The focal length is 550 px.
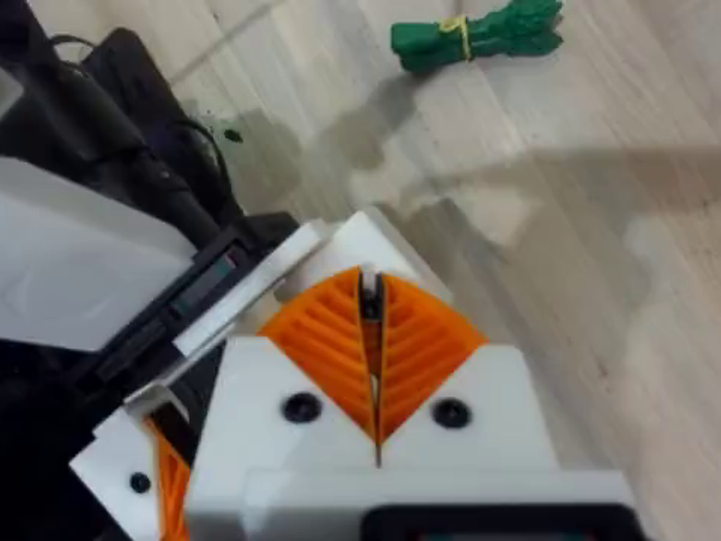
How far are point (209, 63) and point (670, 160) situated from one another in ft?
1.02

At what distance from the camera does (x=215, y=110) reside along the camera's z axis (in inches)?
15.77

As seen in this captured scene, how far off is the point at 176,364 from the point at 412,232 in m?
0.19

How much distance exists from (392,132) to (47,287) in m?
0.25

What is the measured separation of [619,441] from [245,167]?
0.32 m

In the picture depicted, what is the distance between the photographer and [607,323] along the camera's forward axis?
34.5 centimetres

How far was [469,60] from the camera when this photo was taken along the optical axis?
0.34m

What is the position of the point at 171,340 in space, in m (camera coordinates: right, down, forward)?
(-0.071, 0.026, 0.208)

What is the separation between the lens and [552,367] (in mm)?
360

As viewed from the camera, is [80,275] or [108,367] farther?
[108,367]

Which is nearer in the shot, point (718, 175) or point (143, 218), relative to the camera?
point (143, 218)

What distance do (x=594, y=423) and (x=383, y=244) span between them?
240 millimetres

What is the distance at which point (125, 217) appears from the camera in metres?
0.18

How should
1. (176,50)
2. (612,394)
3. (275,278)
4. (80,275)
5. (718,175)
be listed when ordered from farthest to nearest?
1. (176,50)
2. (612,394)
3. (718,175)
4. (275,278)
5. (80,275)

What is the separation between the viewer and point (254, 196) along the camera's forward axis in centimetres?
40.3

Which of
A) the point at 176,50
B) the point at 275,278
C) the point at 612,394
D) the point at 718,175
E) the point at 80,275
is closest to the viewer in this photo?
the point at 80,275

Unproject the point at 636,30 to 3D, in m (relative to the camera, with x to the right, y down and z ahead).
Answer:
(0.158, -0.138, 0.312)

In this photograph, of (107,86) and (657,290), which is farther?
(107,86)

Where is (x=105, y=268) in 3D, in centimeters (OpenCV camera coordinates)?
(-8.3, -0.1, 18.0)

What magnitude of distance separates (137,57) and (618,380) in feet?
1.32

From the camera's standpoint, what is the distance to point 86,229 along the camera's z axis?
0.541 ft

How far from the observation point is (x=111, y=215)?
7.00 inches

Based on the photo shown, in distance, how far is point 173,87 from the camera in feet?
1.34
